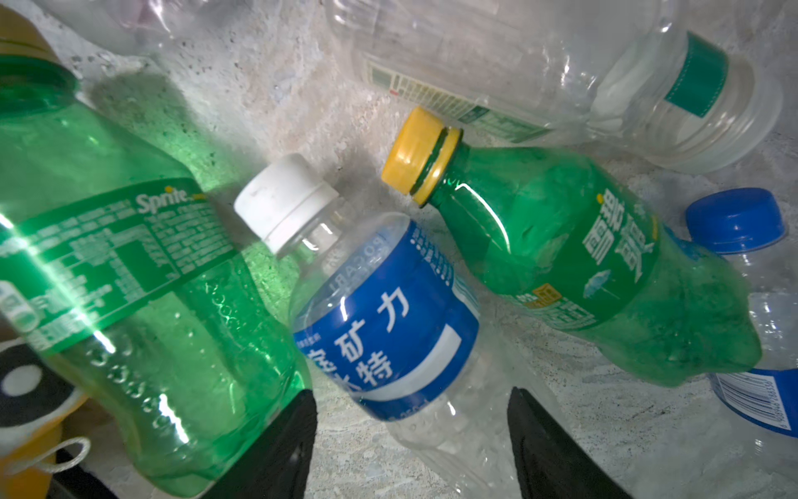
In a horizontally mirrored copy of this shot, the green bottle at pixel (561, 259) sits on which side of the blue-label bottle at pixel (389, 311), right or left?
left
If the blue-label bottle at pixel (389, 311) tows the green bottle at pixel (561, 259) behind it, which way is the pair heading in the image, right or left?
left
